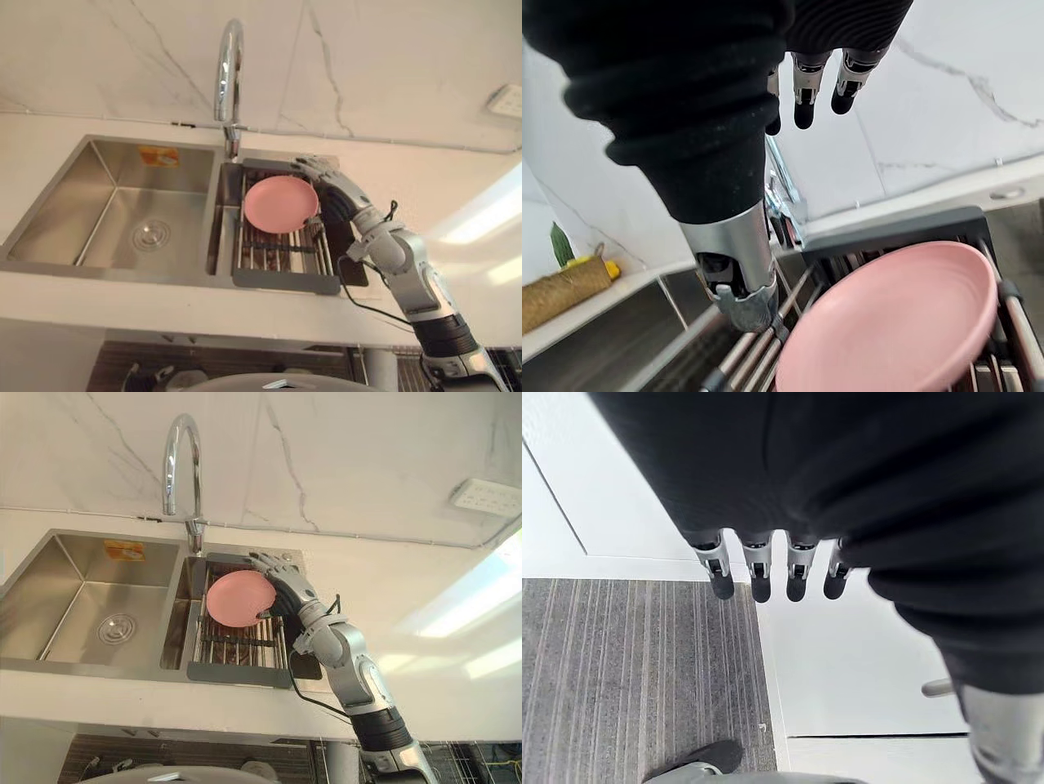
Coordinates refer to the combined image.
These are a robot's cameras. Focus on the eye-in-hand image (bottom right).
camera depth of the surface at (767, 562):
0.141 meters
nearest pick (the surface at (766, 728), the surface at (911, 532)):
The surface at (911, 532)
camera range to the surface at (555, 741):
0.448 meters
